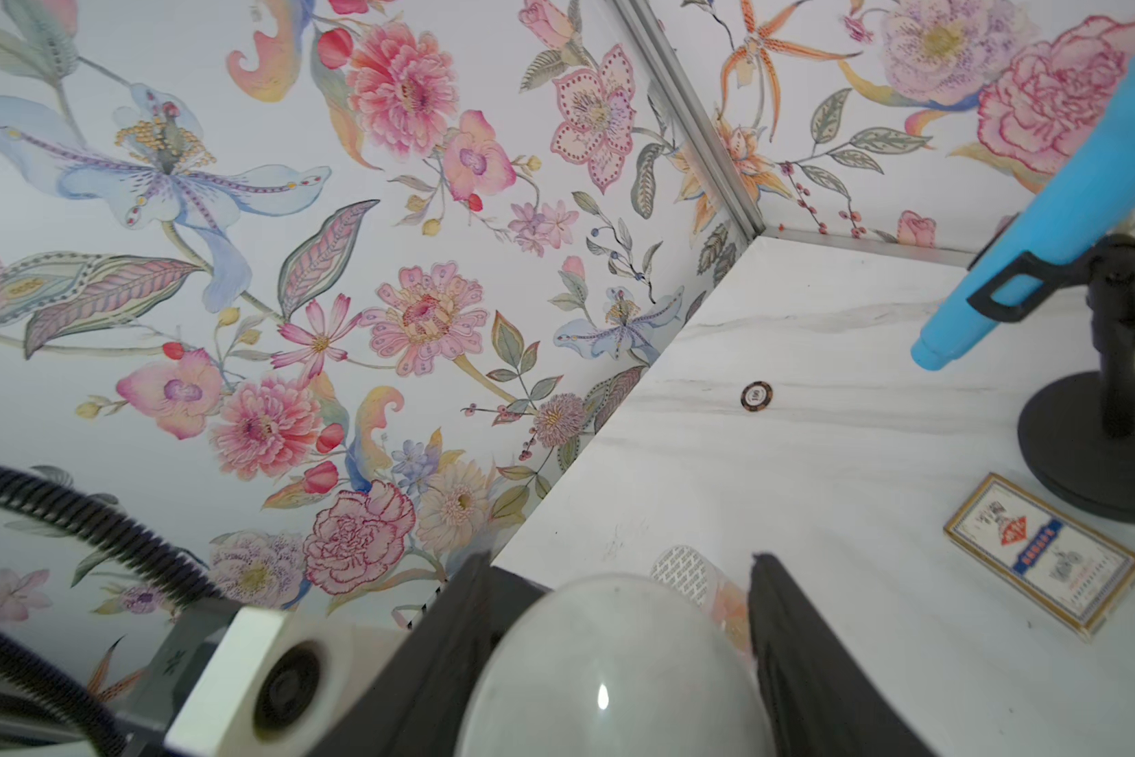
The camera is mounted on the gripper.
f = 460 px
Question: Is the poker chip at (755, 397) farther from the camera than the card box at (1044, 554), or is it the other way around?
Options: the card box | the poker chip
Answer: the poker chip

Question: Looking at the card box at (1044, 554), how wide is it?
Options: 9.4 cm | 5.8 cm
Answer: 5.8 cm

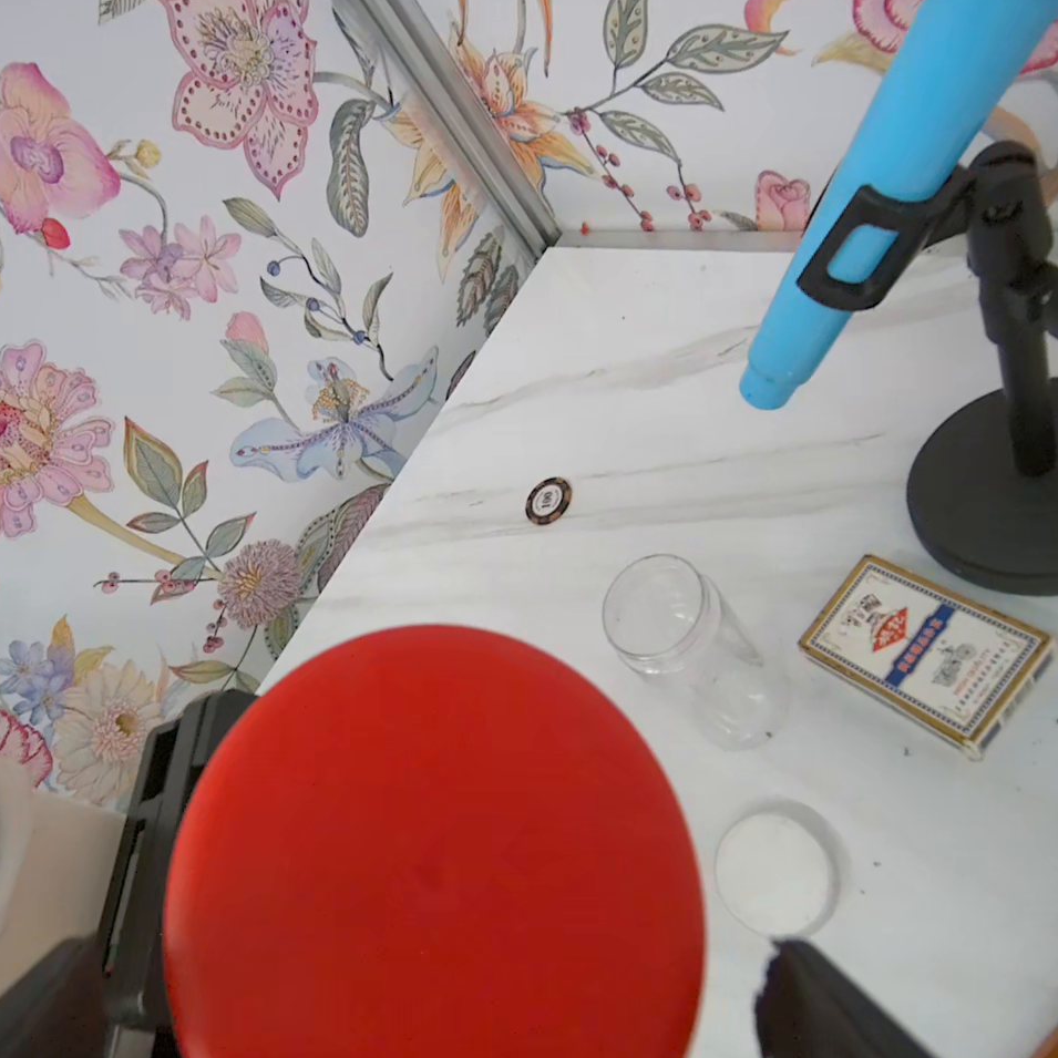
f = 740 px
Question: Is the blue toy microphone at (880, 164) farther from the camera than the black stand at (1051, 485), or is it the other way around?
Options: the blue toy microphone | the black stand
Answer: the black stand

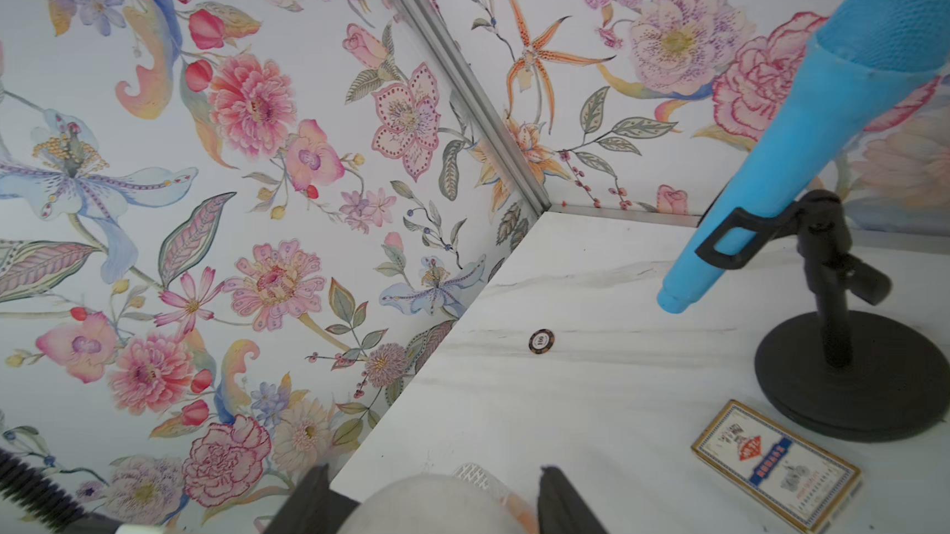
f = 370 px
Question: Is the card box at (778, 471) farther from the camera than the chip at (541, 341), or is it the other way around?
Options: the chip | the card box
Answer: the chip

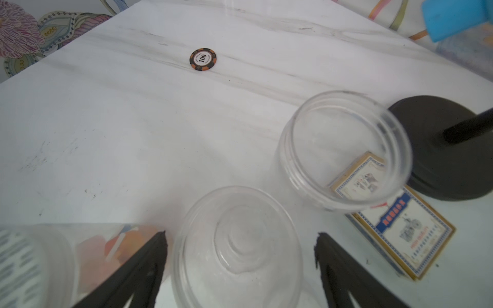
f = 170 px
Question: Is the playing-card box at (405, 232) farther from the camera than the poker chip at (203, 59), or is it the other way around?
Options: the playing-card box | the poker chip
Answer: the poker chip

